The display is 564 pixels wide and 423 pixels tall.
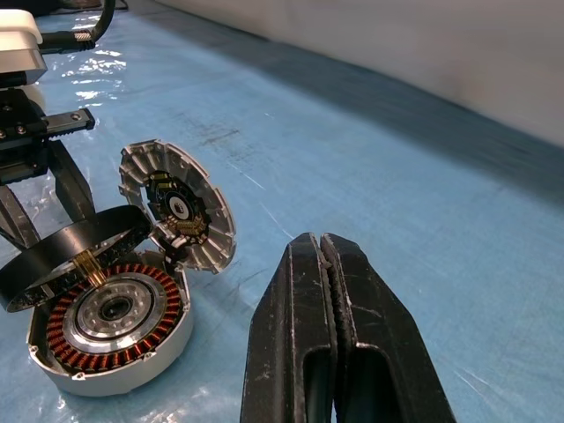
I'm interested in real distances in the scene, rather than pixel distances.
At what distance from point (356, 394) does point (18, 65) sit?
0.191 m

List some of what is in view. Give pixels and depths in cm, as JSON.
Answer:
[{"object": "open housing", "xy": [109, 330], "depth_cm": 20.5}, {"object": "lid", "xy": [181, 206], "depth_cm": 21.0}]

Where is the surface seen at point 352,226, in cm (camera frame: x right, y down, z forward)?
(7.3, 1.3, 33.3)

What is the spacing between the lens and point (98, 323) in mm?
208

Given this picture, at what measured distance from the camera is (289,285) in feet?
0.238

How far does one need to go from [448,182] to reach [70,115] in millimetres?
384

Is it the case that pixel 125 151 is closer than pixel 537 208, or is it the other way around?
pixel 125 151

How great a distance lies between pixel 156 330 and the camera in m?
0.209

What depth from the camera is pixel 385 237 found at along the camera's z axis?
1.070 feet

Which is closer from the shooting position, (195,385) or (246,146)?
(195,385)

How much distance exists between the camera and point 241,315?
9.87 inches

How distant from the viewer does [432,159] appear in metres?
0.446

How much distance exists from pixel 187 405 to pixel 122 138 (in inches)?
13.28

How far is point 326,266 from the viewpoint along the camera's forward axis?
0.080 m

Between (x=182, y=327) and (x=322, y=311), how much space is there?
164 millimetres

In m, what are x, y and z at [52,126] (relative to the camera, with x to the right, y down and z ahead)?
(-0.132, -0.051, 0.204)

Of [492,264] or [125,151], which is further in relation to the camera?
[492,264]

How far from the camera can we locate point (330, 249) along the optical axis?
0.277ft
